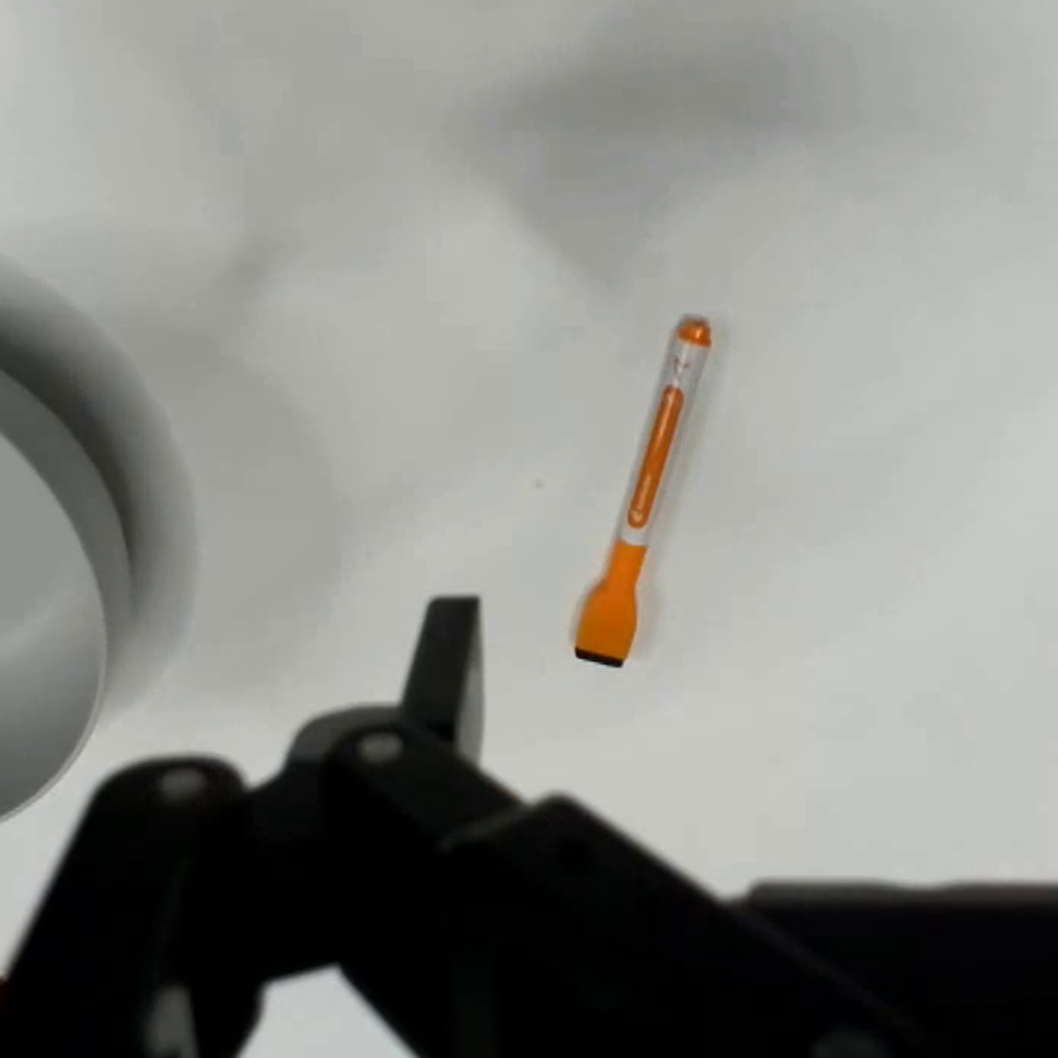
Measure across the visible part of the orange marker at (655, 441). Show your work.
True size ≈ 12.2 cm
Opposite edges: (597, 662), (689, 316)
Apparent size = √((689 − 597)² + (662 − 316)²) = 358 px
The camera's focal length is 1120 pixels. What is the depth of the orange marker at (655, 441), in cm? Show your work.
Distance = focal length × true size / apparent size = 1120 × 12.2 / 358 = 38.2 cm
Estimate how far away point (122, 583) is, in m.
0.344
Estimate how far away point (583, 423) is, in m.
0.363
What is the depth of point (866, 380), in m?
0.355
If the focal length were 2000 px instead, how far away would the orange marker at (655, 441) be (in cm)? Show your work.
Distance = focal length × true size / apparent size = 2000 × 12.2 / 358 = 68.2 cm
